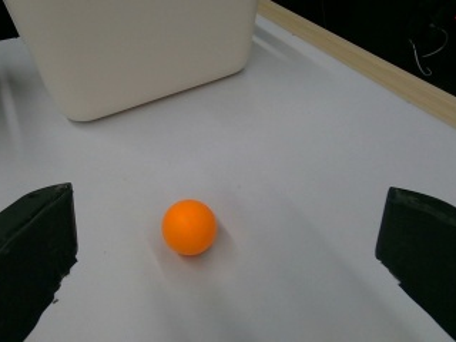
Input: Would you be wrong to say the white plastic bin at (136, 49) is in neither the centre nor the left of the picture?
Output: yes
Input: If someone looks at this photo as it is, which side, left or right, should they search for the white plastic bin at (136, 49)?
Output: left
